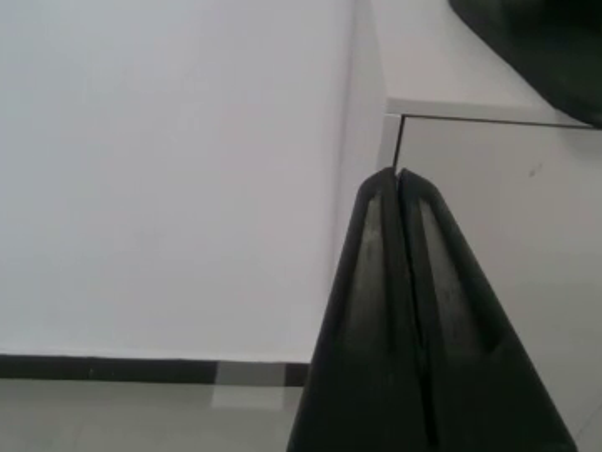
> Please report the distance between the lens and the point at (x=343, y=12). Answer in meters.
~0.554 m
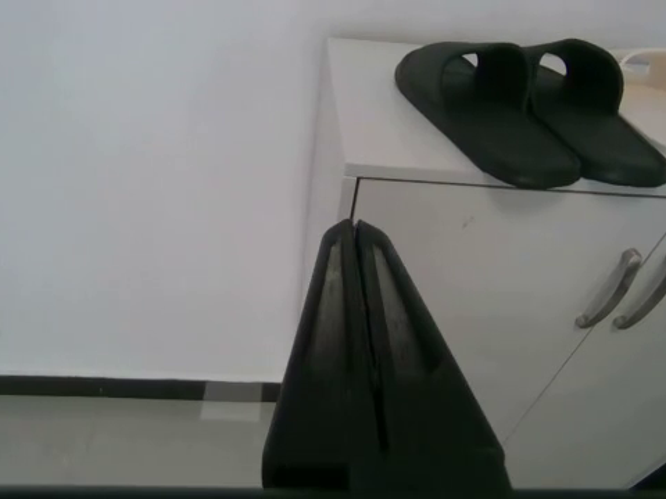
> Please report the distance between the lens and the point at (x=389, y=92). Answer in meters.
~0.401 m
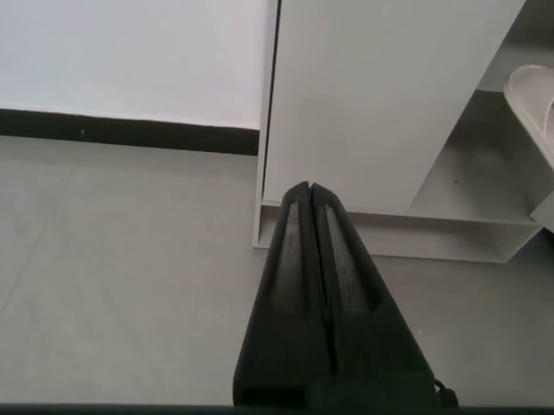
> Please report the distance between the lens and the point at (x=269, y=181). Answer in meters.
~0.593 m
